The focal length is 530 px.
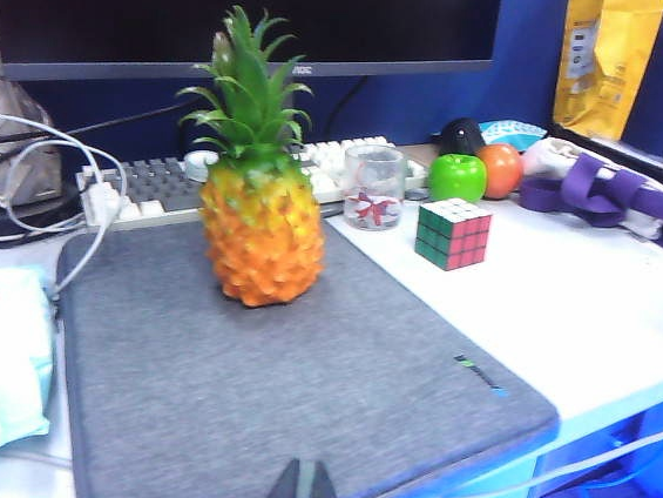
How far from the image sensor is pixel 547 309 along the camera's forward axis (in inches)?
19.29

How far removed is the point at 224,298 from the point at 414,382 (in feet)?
0.606

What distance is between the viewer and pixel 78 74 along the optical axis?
54.7 cm

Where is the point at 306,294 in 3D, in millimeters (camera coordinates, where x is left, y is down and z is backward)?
(21, 39, -465)

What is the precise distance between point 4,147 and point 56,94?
0.405 feet

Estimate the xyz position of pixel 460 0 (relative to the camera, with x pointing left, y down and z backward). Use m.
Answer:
(-0.171, -0.329, -0.705)

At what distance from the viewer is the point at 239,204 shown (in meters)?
0.405

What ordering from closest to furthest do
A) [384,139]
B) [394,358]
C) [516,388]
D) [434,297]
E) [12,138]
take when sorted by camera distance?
1. [516,388]
2. [394,358]
3. [434,297]
4. [12,138]
5. [384,139]

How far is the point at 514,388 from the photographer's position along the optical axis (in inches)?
13.66

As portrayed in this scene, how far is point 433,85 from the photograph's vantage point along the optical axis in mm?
881

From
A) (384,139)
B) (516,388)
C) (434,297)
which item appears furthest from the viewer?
(384,139)

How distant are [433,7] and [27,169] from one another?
0.518m

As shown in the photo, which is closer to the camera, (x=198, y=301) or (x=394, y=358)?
(x=394, y=358)

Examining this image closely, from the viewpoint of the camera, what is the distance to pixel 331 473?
0.921 ft

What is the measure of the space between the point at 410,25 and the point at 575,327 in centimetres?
43.7

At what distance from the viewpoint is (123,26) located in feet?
1.797

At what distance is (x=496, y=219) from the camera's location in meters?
0.694

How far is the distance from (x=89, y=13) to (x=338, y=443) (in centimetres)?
47.1

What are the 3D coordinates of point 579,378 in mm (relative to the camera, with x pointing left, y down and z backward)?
(-190, 100, -400)

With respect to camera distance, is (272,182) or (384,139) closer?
(272,182)

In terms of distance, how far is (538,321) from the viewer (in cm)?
47.0

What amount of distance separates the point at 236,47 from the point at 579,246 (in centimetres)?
45.2

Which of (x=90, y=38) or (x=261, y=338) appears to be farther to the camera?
(x=90, y=38)
